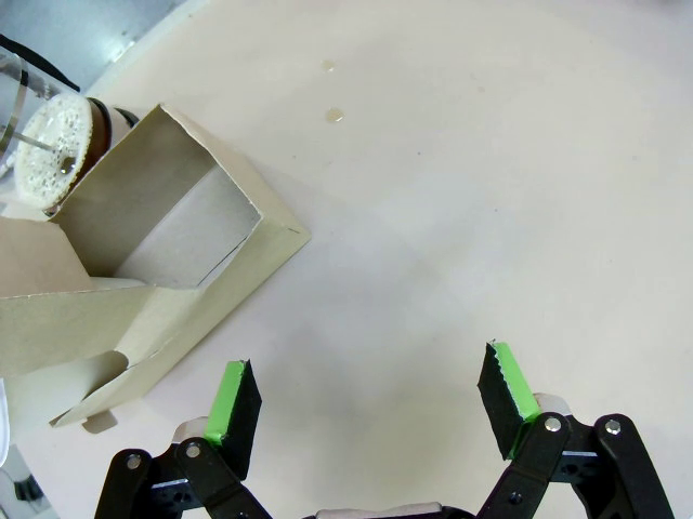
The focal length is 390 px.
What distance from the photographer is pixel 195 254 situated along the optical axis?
0.847 ft

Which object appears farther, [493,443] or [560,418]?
[493,443]

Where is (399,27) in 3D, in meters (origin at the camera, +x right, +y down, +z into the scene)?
(0.038, -0.173, 0.247)

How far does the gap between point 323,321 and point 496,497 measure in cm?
18.2

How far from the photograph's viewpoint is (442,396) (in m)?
0.23

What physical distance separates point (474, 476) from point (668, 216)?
22.6 cm

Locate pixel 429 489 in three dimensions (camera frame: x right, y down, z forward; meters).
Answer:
(0.055, 0.147, 0.225)

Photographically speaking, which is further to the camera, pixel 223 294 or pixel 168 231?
pixel 168 231

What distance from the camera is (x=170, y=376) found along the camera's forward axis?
25.7 centimetres

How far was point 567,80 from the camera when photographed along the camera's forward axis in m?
0.23

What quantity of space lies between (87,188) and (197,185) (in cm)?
9.1

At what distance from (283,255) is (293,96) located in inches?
4.50

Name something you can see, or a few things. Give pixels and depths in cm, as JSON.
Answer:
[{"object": "open cardboard box", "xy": [164, 261], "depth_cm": 26.2}, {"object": "press pot", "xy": [54, 151], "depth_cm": 18.1}]

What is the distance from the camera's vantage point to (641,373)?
0.21 meters

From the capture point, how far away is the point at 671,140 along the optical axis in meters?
0.21

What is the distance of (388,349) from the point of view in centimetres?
23.6

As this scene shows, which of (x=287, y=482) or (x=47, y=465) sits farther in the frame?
(x=47, y=465)

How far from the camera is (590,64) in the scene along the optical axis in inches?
8.83
